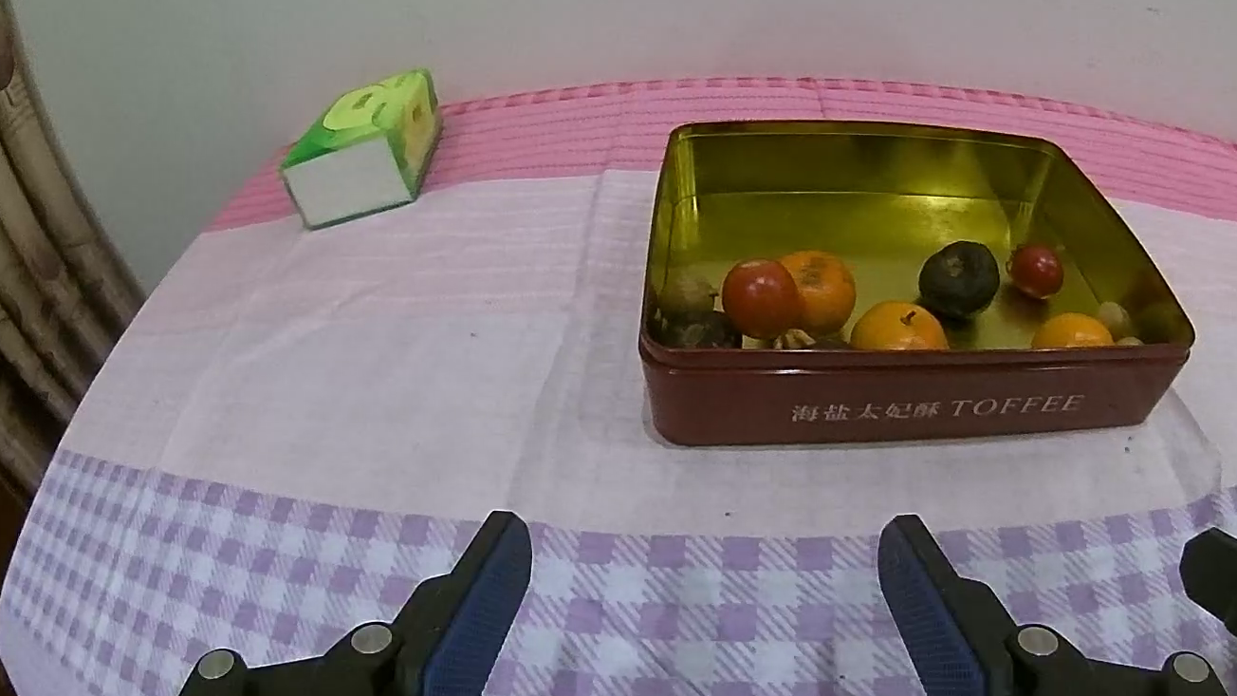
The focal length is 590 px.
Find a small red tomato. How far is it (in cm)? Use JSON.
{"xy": [759, 294], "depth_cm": 21.3}
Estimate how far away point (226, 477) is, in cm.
21.8
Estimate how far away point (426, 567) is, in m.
0.192
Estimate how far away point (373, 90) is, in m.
0.370
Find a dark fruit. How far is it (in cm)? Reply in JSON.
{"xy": [960, 277], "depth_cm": 24.5}
